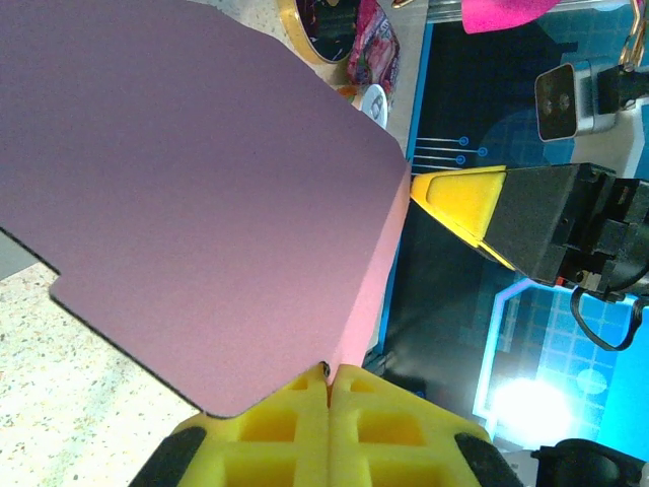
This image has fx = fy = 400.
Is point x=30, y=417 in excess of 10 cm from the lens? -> yes
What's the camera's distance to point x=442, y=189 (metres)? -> 0.211
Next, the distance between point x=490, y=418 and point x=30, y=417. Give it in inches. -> 30.1
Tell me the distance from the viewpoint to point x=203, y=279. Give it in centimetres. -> 7.7
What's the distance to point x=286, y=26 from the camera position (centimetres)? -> 40.2
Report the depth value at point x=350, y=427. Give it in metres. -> 0.064
